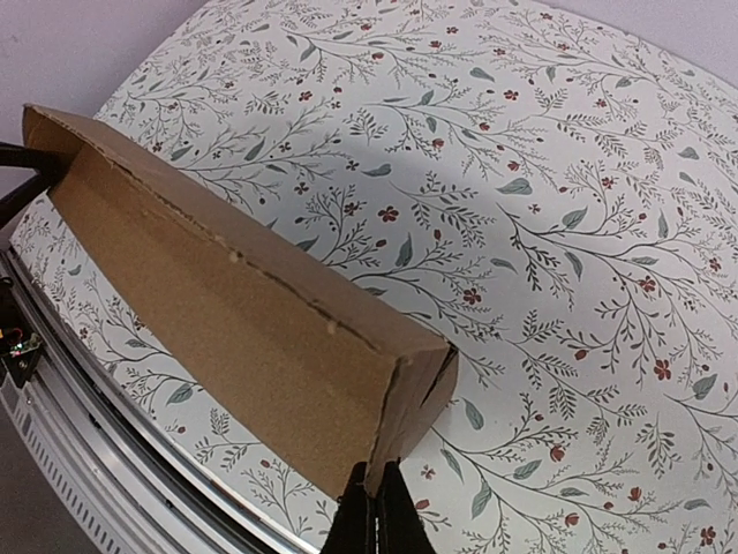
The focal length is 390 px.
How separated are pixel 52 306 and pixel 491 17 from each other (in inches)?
27.25

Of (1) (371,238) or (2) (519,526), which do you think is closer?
(2) (519,526)

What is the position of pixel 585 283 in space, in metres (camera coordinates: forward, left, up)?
(0.297, -0.181, -0.007)

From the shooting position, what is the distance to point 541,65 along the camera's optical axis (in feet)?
1.293

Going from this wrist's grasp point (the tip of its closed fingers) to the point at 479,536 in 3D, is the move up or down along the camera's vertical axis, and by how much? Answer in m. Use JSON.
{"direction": "down", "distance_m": 0.142}

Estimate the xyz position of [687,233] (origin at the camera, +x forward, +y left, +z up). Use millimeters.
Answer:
(293, -307, 40)

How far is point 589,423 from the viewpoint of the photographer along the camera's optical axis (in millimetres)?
257

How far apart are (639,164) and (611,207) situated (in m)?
0.072

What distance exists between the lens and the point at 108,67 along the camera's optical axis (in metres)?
0.538

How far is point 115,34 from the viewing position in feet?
1.685

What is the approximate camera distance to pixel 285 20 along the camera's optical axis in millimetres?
507

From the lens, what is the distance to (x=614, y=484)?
23.5cm

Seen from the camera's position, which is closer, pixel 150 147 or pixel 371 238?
pixel 371 238

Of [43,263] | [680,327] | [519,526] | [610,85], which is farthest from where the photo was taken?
[43,263]

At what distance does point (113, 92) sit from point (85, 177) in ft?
1.847

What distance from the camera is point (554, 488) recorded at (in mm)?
245

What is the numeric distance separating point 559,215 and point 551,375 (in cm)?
14.2

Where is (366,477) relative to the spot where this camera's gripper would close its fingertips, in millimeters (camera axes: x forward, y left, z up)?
(-10, 2, 6)

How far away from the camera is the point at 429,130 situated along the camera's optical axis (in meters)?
0.378

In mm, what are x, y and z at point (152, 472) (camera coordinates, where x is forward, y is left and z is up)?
(295, 202, -183)

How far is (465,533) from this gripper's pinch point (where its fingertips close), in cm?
21.7

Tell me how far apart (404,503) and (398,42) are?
50.6 cm

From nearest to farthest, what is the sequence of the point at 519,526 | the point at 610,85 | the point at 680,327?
the point at 519,526, the point at 680,327, the point at 610,85

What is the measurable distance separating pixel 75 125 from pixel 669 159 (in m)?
0.513

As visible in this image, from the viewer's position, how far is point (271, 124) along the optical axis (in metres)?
0.419

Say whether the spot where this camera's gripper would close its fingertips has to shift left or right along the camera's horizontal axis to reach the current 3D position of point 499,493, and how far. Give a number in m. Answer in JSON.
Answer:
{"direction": "right", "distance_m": 0.095}
